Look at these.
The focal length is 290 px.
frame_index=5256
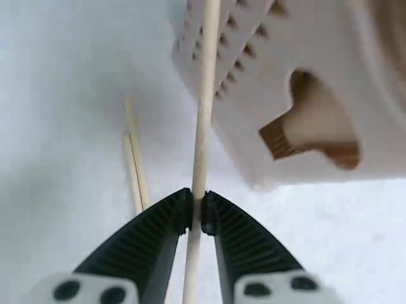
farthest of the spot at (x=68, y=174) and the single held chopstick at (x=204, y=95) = spot at (x=68, y=174)
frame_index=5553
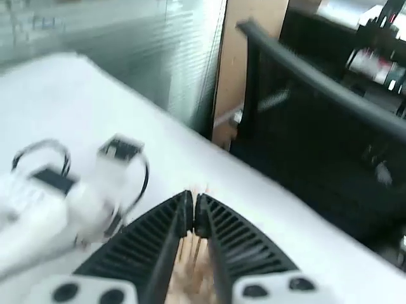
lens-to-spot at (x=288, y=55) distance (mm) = 451
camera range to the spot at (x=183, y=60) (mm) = 957
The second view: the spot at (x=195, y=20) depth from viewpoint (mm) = 886
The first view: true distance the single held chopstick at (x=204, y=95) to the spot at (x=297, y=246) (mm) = 182
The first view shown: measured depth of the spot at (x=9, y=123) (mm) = 219
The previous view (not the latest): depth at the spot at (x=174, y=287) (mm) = 224
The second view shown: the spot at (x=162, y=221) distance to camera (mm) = 112
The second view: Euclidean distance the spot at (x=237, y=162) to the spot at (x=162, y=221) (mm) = 411
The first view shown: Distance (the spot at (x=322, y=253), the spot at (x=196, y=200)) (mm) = 170
